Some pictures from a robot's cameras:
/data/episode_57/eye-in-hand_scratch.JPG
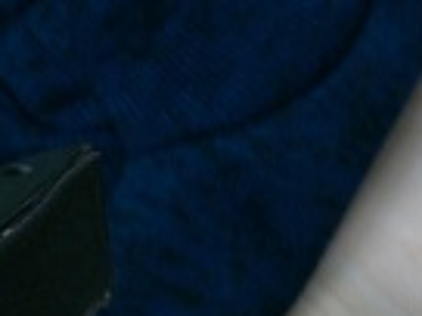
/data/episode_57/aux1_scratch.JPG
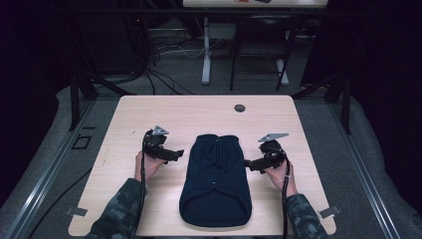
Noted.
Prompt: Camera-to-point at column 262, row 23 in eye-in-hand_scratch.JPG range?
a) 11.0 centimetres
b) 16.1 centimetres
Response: b)

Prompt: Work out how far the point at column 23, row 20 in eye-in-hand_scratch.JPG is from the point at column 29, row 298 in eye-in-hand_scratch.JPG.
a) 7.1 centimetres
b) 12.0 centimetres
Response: b)

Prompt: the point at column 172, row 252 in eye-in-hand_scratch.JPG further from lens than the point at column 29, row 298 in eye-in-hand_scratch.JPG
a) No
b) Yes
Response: b)

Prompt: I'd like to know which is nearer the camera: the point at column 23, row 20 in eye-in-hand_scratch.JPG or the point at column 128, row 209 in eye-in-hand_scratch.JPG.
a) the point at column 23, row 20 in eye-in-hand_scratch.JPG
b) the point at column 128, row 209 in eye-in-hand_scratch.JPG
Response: b)

